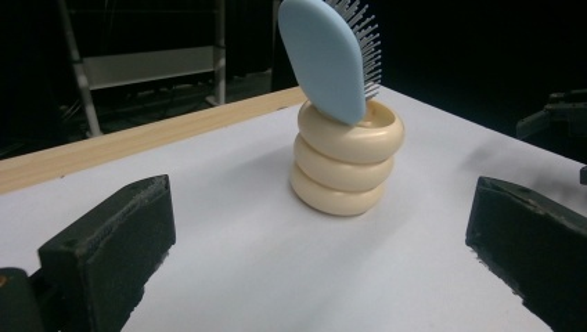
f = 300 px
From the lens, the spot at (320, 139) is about 263mm away.
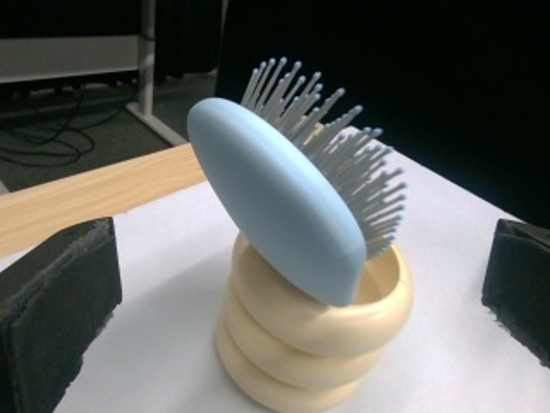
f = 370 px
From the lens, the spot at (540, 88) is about 759mm away.
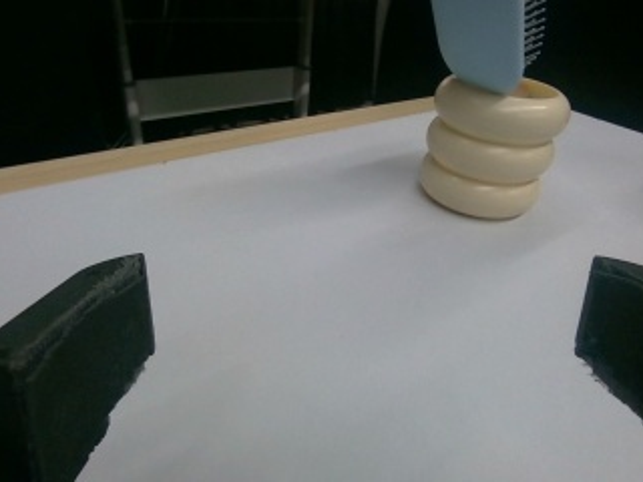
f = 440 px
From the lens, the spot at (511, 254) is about 325mm away.
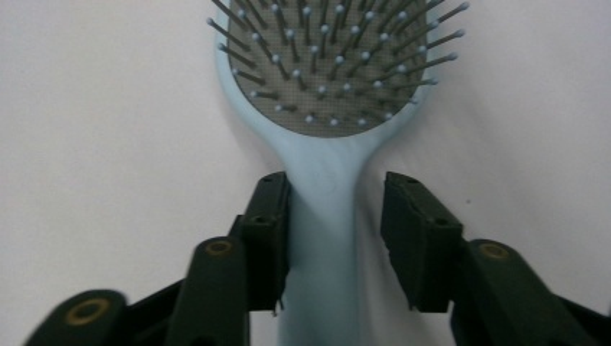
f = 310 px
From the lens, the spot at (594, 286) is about 101mm away.
